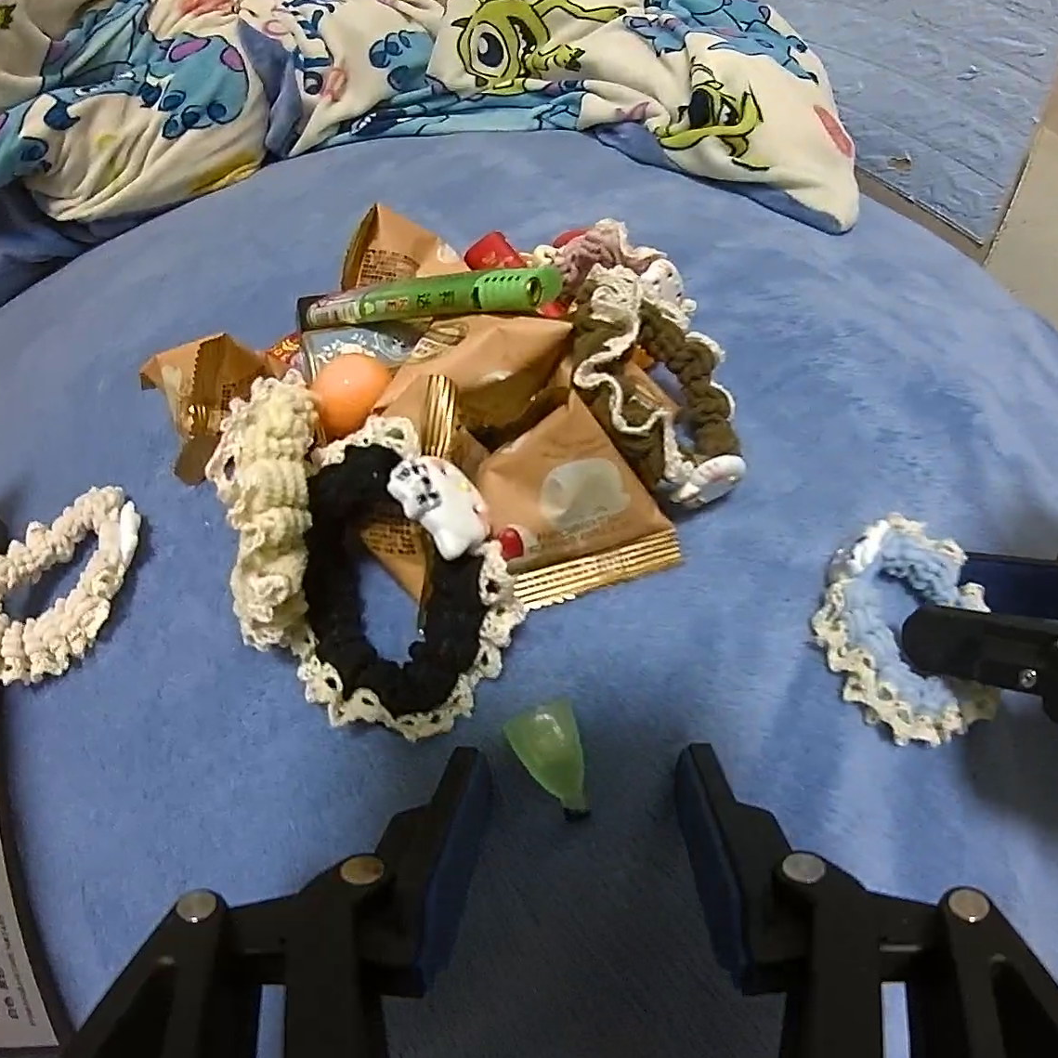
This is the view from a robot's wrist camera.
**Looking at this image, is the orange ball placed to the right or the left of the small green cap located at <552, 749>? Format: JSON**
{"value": "left"}

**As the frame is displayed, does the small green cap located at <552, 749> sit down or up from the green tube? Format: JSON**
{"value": "down"}

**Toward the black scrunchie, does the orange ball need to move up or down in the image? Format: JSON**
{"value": "down"}

